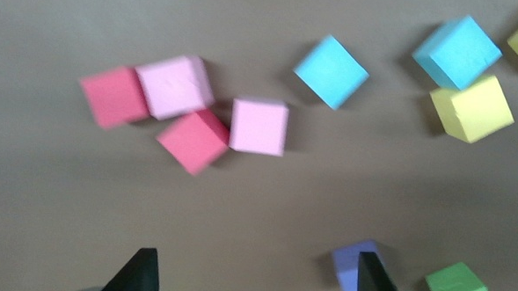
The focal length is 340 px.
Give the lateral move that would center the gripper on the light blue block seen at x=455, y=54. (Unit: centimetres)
21.4 cm to the right, more or less.

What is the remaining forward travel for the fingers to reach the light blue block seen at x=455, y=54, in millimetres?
Close to 242 mm.

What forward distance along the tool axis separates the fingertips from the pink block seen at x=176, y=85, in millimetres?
About 248 mm along the axis.

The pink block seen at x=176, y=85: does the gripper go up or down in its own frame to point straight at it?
Go up.

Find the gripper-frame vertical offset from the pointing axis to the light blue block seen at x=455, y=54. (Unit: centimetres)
You'd move 14.0 cm up.

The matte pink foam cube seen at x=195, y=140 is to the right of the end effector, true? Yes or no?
no

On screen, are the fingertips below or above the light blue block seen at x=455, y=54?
In the image, the fingertips are below the light blue block seen at x=455, y=54.

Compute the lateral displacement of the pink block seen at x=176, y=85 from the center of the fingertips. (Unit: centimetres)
Looks like 11.2 cm to the left.

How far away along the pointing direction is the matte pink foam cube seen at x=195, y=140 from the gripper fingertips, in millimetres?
About 257 mm, forward only.

